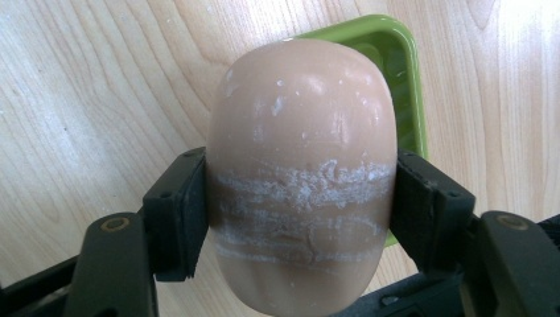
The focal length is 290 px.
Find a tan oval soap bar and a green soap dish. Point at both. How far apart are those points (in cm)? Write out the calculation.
Tan oval soap bar: at (301, 145), depth ≈ 7.1 cm
Green soap dish: at (374, 35), depth ≈ 14.0 cm
Difference in the image plane ≈ 7.1 cm
Depth difference = 14.0 - 7.1 = 6.9 cm
Total distance = sqrt(difference in the image plane^2 + depth difference^2) = sqrt(7.1^2 + 6.9^2) = 9.9 cm
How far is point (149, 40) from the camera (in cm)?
15.4
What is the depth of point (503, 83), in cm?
19.6
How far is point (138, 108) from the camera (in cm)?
16.3
